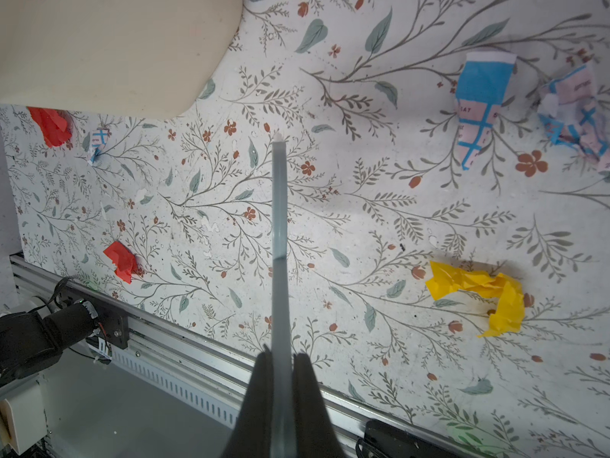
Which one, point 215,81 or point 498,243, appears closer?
point 498,243

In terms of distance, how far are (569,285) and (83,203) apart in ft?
2.071

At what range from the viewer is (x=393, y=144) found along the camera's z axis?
0.779 feet

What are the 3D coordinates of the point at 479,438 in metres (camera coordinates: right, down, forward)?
(0.167, 0.189, 0.266)

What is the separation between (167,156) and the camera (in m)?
0.330

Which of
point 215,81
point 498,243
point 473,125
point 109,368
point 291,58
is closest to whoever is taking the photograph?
point 473,125

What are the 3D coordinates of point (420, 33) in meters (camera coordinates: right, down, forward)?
(0.093, -0.150, 0.214)

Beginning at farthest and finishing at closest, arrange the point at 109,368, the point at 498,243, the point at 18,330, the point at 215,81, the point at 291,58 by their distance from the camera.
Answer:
the point at 109,368 > the point at 18,330 > the point at 215,81 > the point at 291,58 > the point at 498,243

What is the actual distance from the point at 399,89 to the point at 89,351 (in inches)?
27.47

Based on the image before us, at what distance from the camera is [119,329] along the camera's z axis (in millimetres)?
431

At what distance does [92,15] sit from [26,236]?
1.990 feet

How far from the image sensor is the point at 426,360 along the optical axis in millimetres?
268

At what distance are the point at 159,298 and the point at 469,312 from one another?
408 millimetres

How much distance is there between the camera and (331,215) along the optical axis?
0.270 metres

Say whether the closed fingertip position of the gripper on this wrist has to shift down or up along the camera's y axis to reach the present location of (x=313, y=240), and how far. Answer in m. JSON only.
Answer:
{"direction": "up", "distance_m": 0.037}

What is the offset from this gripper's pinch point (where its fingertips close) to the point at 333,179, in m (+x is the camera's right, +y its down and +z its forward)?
(0.036, -0.096, 0.167)

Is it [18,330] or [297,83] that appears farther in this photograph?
[18,330]

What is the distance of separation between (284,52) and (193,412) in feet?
1.656

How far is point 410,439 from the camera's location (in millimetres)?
289

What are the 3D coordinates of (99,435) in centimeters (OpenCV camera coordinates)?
(-47.8, 44.7, 56.6)

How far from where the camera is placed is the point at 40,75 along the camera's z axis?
0.159 meters

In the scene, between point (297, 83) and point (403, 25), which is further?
point (297, 83)

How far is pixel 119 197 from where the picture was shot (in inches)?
14.98

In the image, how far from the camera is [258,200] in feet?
0.970

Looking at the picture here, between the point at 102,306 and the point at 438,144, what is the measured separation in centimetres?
56.8

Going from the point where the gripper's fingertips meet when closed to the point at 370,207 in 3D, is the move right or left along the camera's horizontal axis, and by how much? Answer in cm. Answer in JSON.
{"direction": "right", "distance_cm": 7.1}

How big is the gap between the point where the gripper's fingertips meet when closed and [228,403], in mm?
362
